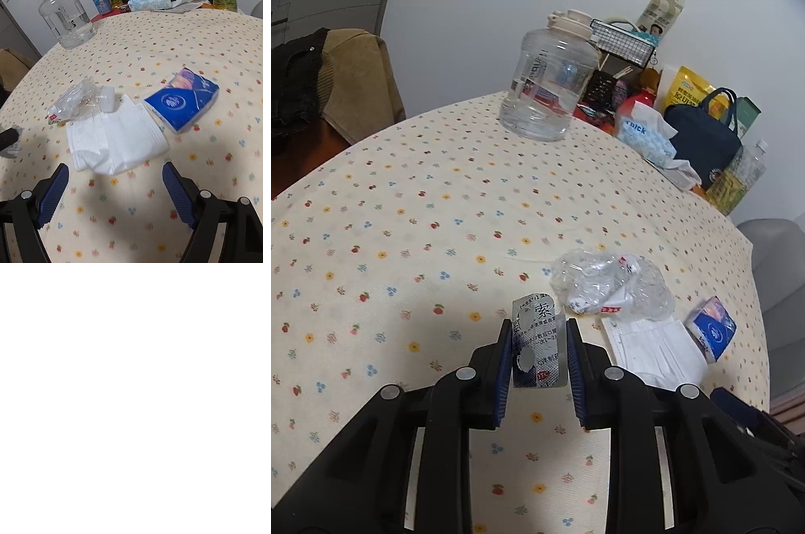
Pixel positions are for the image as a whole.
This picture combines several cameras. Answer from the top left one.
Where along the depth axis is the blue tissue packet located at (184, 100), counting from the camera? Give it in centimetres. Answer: 14.1 centimetres
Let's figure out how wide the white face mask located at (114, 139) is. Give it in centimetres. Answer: 10.1 centimetres
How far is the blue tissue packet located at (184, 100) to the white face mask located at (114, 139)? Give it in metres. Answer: 0.083 metres
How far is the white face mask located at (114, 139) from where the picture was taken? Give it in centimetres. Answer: 16.3 centimetres
